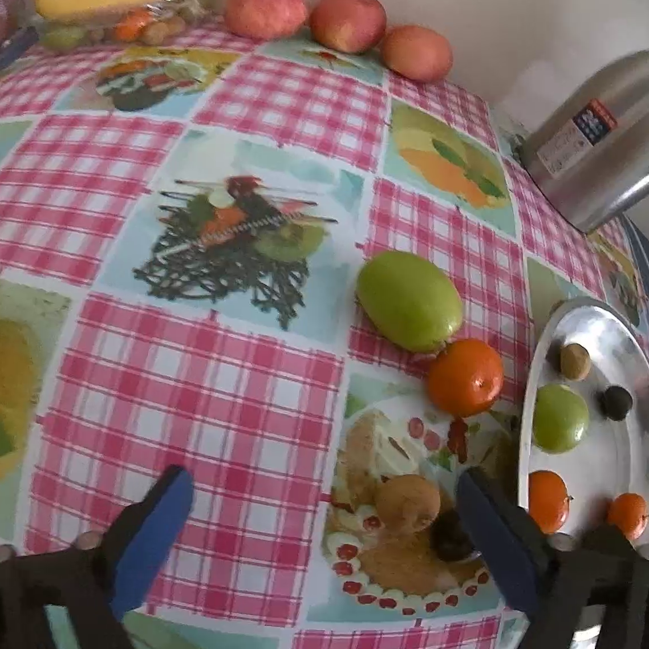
For the plate at (619, 457) to get to the green fruit at (413, 303), it must be dragged across the image to the left.
For the plate at (619, 457) to get to the orange at (466, 372), it must be dragged across the image to the left.
The horizontal direction the green fruit at (413, 303) must move in the image to reach the dark fruit at (616, 401) is right.
the plate at (619, 457) is the destination; in depth from the camera, the green fruit at (413, 303) goes farther
